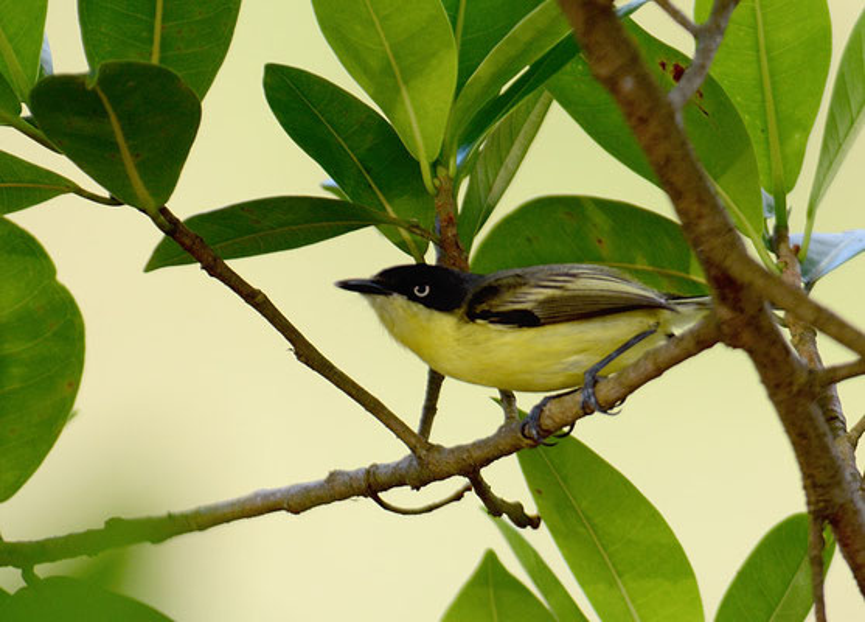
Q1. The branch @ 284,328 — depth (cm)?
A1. 33.9 cm

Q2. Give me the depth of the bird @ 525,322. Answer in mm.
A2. 429 mm

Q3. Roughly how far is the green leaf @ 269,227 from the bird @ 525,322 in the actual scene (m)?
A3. 0.094 m

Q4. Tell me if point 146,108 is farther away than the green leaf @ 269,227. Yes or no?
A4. no

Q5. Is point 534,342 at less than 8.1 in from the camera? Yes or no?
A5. no

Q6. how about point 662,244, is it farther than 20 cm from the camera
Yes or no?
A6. yes

